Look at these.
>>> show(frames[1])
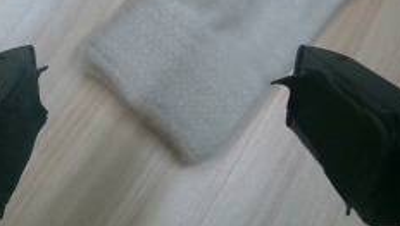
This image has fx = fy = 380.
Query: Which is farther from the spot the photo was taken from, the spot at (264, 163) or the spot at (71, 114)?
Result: Between the spot at (71, 114) and the spot at (264, 163), the one that lies farther from the camera is the spot at (264, 163).
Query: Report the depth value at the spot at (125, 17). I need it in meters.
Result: In this image, the depth of the spot at (125, 17) is roughly 0.178m.
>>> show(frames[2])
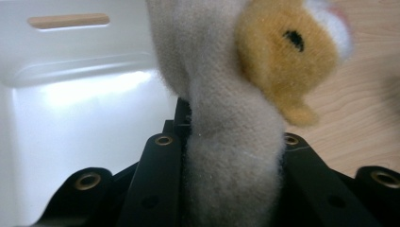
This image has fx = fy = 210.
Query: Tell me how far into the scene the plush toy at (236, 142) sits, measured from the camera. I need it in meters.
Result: The depth at the plush toy at (236, 142) is 0.066m.
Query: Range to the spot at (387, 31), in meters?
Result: The spot at (387, 31) has a depth from the camera of 0.411m.
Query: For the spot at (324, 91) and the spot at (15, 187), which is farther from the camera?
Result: Ranking the spot at (324, 91) and the spot at (15, 187) by depth, the farther comes out as the spot at (324, 91).
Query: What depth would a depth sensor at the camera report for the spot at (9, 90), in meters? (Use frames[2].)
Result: The z-distance from the camera to the spot at (9, 90) is 0.229m.
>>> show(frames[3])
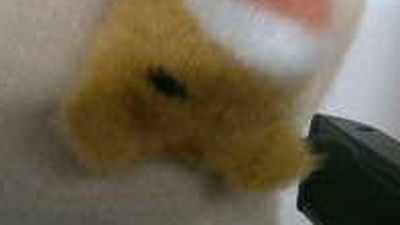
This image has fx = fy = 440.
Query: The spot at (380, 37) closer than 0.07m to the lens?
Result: no
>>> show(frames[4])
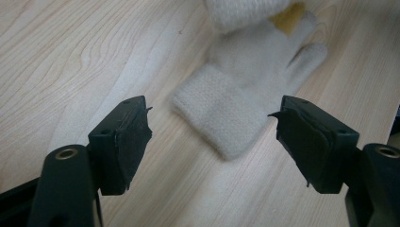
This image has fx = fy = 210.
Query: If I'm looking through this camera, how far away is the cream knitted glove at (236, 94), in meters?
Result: In this image, the depth of the cream knitted glove at (236, 94) is roughly 0.191m.
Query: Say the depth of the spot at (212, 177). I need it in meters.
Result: Looking through the camera, the spot at (212, 177) is about 0.168m away.
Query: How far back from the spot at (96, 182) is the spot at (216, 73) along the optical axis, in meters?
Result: Measured from the camera, the spot at (216, 73) sits behind the spot at (96, 182) by 0.128m.
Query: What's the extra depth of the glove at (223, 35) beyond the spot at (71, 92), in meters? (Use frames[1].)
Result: Relative to the camera, the glove at (223, 35) is deeper than the spot at (71, 92) by 0.029m.
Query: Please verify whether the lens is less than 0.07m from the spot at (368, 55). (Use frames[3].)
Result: no
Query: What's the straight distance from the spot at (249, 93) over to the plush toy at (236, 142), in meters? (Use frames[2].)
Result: Going straight from the spot at (249, 93) to the plush toy at (236, 142) covers 0.016m.
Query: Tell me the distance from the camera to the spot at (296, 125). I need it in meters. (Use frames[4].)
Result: The camera is separated from the spot at (296, 125) by 0.091m.
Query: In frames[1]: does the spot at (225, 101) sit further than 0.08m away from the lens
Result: yes
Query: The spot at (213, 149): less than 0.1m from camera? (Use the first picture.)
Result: no
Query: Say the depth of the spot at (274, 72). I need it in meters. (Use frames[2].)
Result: By my estimate, the spot at (274, 72) is 0.066m from the camera.
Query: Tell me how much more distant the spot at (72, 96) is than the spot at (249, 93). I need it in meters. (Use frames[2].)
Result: How much farther the spot at (72, 96) is than the spot at (249, 93) from the camera: 0.179m.
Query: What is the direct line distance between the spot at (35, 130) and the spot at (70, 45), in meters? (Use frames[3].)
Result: The vector from the spot at (35, 130) to the spot at (70, 45) has a length of 0.017m.
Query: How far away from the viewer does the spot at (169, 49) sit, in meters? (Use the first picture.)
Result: Seen from the camera, the spot at (169, 49) lies at a depth of 0.181m.
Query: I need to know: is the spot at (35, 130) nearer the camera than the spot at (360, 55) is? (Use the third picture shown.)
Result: yes
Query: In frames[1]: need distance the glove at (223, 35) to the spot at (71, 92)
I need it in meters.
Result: The estimated distance from the spot at (71, 92) to the glove at (223, 35) is 0.081m.
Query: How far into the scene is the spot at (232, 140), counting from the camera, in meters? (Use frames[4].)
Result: In camera coordinates, the spot at (232, 140) has a depth of 0.168m.
